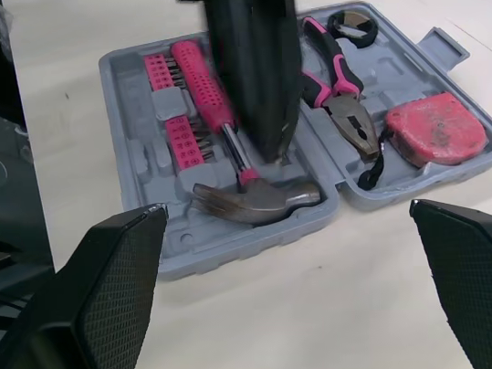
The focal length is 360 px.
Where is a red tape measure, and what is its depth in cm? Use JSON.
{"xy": [435, 129], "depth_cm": 24.0}
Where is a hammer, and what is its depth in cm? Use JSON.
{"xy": [253, 200], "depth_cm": 21.0}
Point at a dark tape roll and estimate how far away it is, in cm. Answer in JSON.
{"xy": [353, 25], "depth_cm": 33.7}
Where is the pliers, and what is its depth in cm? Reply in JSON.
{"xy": [344, 96], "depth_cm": 26.7}
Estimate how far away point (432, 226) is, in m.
0.091
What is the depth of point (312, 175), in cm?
22.5
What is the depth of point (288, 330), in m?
0.182
